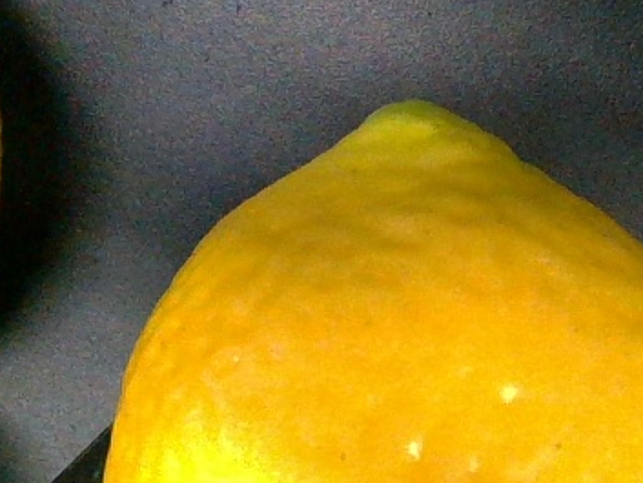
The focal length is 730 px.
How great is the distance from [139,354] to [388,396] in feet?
0.085

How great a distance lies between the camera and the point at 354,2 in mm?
94

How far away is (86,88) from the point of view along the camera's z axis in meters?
0.100

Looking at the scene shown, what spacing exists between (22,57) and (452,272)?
0.232 feet

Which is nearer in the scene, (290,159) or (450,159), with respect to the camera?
(450,159)

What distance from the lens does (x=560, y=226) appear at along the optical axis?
64 millimetres

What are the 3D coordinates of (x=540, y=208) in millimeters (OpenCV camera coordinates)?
(20, -3, 65)

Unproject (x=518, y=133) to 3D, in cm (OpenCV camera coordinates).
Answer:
(2.6, -1.4, 9.5)

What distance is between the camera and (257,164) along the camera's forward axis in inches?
3.95

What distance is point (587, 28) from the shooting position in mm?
92

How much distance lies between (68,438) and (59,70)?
0.055m

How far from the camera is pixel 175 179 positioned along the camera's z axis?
0.334 ft

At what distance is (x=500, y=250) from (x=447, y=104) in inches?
1.56

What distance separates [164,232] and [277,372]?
51 millimetres

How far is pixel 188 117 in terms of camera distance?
0.100m

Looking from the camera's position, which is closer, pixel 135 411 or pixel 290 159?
pixel 135 411

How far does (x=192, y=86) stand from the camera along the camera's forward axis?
99 mm

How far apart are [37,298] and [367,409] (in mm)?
68

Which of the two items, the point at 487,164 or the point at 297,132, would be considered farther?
the point at 297,132

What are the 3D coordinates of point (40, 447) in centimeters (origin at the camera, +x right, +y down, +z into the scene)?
(-4.3, 3.1, 11.3)

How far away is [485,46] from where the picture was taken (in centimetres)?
9.3
